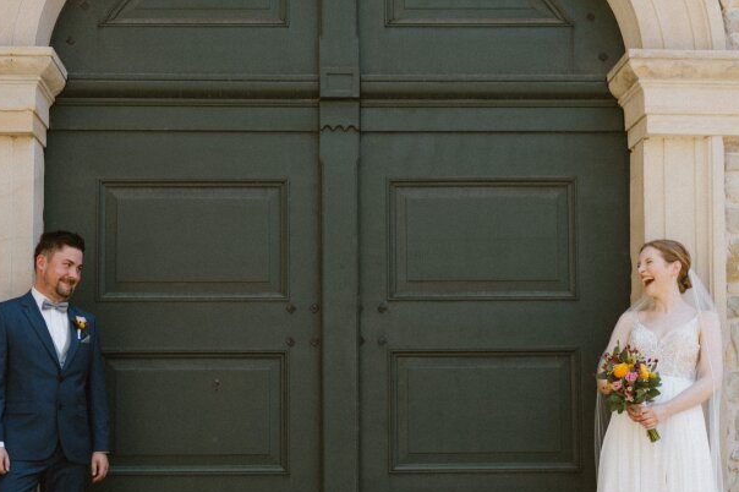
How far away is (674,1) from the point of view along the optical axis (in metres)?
5.56

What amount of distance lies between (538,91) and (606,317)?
1.06 meters

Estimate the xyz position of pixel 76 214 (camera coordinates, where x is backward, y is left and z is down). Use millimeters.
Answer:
(-5536, 1312, -140)

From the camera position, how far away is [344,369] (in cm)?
552

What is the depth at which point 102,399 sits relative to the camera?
5.15 m

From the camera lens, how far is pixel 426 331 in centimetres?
561

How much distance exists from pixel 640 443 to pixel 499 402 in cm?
79

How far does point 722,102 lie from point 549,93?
75 centimetres

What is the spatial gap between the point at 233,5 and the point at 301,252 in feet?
3.86

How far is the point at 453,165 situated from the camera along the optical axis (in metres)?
5.70

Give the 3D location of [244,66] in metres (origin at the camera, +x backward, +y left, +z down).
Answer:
(-5.66, 0.57, -0.81)

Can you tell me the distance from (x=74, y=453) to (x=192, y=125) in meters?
1.57

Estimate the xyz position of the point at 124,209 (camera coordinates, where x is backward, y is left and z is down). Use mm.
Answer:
(-5563, 1102, -162)

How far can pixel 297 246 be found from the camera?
5589 millimetres

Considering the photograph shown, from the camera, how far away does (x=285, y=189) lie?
222 inches

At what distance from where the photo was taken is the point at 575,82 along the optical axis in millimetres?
5748

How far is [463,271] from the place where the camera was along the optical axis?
5656 mm

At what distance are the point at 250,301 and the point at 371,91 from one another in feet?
3.60
